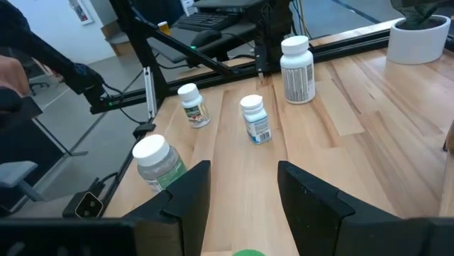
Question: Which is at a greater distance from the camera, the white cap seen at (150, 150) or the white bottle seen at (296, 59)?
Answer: The white bottle sits farther back.

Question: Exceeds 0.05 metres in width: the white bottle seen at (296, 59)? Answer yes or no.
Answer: yes

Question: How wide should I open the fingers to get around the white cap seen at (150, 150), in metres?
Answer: I'd estimate 0.045 metres.

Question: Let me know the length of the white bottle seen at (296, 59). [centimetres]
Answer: Somewhere around 13.6 centimetres.

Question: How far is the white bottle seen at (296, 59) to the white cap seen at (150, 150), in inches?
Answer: My estimate is 12.6 inches.

